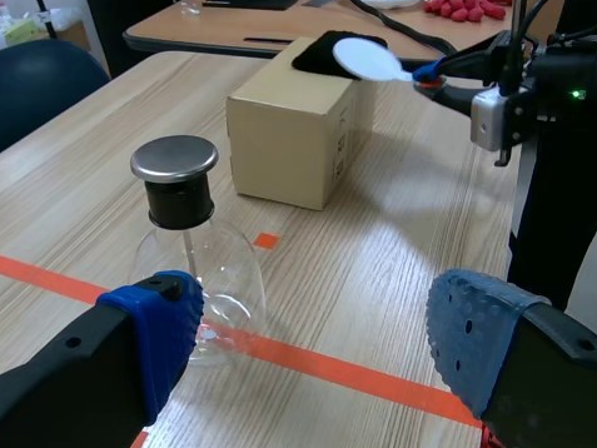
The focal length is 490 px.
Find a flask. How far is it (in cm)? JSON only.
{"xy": [192, 242], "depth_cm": 30.2}
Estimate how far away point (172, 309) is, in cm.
11.4
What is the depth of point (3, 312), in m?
0.406
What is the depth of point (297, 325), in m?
0.381
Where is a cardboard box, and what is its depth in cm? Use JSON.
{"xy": [298, 124], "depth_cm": 42.8}
